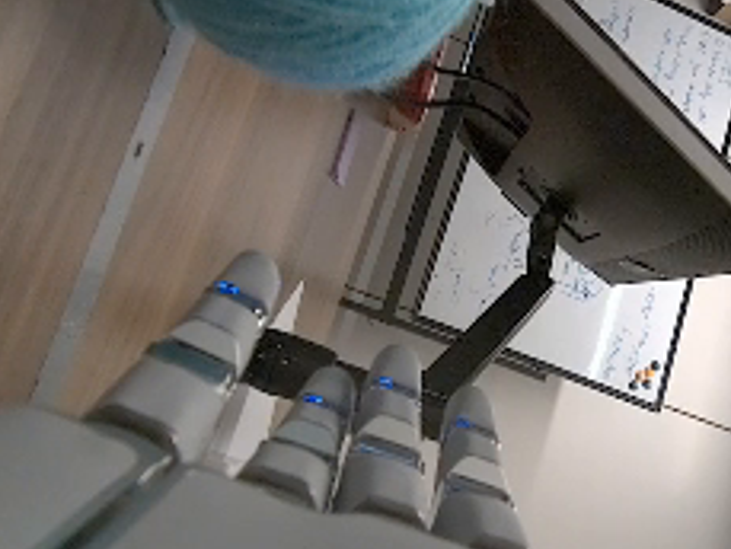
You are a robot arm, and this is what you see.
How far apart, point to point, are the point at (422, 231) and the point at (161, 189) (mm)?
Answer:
1847
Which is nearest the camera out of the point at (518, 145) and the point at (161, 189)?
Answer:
point at (161, 189)
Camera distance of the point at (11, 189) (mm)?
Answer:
217
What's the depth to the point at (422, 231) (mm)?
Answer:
2139
